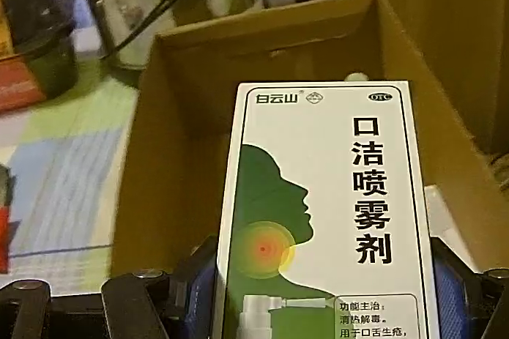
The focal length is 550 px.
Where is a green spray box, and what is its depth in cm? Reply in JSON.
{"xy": [327, 310], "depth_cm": 11.5}
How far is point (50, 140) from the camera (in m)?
0.58
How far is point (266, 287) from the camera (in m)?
0.12
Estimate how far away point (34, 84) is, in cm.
61.5
